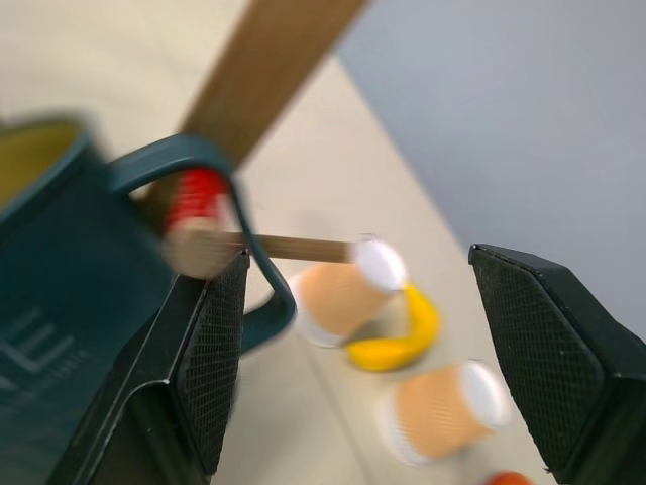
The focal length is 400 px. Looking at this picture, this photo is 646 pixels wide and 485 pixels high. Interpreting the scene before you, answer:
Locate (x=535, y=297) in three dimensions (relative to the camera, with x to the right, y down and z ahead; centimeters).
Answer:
(4.0, 1.0, 7.2)

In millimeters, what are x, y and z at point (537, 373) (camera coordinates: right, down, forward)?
(40, 24, 72)

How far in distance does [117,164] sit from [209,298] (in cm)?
5.4

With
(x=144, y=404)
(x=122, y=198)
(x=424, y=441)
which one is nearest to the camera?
(x=144, y=404)

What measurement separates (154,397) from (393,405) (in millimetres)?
302

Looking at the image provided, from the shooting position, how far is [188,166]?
0.099 metres

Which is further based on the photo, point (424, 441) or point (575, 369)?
point (424, 441)

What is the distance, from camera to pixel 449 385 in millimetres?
289

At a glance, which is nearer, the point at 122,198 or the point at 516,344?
the point at 516,344

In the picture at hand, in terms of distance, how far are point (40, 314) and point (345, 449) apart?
0.860 feet

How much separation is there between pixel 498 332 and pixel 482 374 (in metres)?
0.234

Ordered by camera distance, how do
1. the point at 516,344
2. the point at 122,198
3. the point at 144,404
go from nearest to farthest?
the point at 144,404 < the point at 516,344 < the point at 122,198

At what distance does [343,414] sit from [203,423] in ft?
0.895

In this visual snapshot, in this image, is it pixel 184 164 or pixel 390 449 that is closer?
pixel 184 164

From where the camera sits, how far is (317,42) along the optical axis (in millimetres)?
105

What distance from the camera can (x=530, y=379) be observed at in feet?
0.245

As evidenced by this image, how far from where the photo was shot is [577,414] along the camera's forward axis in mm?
63

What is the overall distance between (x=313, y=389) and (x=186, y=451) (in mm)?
261

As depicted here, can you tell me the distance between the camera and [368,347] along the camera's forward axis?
0.346 meters

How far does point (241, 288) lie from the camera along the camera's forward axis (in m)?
0.097

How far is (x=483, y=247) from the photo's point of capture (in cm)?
9.7

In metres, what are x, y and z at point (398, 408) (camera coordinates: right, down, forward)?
(0.064, 0.132, 0.314)

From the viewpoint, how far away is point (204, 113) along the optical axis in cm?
11.8
